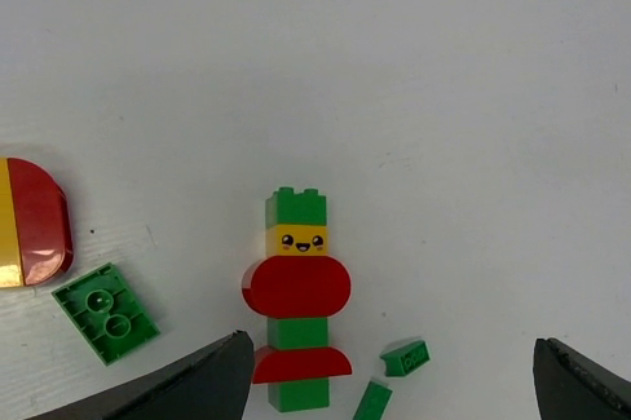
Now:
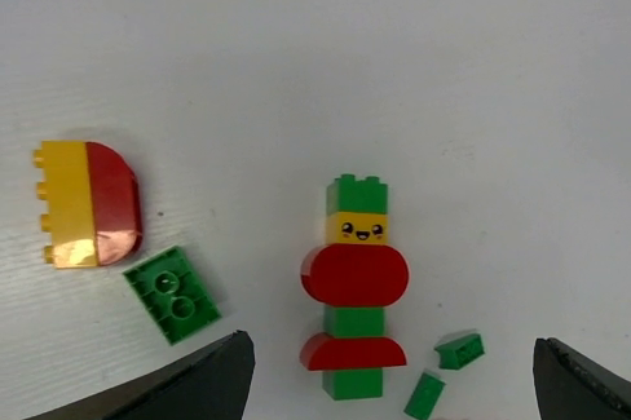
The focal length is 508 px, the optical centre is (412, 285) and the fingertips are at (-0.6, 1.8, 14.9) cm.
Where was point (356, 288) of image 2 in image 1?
[299, 299]
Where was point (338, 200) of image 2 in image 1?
[277, 213]
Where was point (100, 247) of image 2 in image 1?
[25, 266]
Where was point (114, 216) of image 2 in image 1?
[41, 234]
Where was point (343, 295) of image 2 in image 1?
[286, 306]
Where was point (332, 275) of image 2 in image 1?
[275, 287]
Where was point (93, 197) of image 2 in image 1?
[17, 215]
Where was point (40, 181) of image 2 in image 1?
out of view
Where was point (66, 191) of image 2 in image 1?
out of view
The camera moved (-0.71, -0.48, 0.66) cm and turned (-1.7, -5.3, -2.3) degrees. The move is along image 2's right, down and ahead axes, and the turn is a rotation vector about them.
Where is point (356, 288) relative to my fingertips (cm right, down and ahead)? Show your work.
Match in image 1: (299, 299)
Lens distortion: small
With the camera's turn undone = (299, 299) rotated by (1.7, 5.3, 2.3) degrees = (347, 280)
Disparity in x = 347 - 356 = -9 px, too small to triangulate
Estimated depth: about 30.9 cm
Right of the camera = (x - centre x) * depth / focal length = (356 - 412) * 30.9 / 508 = -3.4 cm
Down from the camera = (y - centre y) * depth / focal length = (288 - 285) * 30.9 / 508 = 0.2 cm
Offset = (right, down, depth) - fingertips = (-3.4, 0.2, 30.9) - (-0.6, 1.8, 14.9) = (-2.8, -1.6, 16.0) cm
If I closed now, would that point be between the fingertips? no
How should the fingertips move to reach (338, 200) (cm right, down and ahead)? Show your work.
Match in image 1: (277, 213)
Lens distortion: small
With the camera's turn undone = (277, 213) rotated by (1.7, 5.3, 2.3) degrees = (329, 195)
Disparity in x = 329 - 338 = -9 px, too small to triangulate
Estimated depth: about 30.5 cm
Right of the camera = (x - centre x) * depth / focal length = (338 - 412) * 30.5 / 508 = -4.4 cm
Down from the camera = (y - centre y) * depth / focal length = (200 - 285) * 30.5 / 508 = -5.1 cm
Offset = (right, down, depth) - fingertips = (-4.4, -5.1, 30.5) - (-0.6, 1.8, 14.9) = (-3.8, -6.9, 15.6) cm
If I closed now, would that point be between the fingertips? no
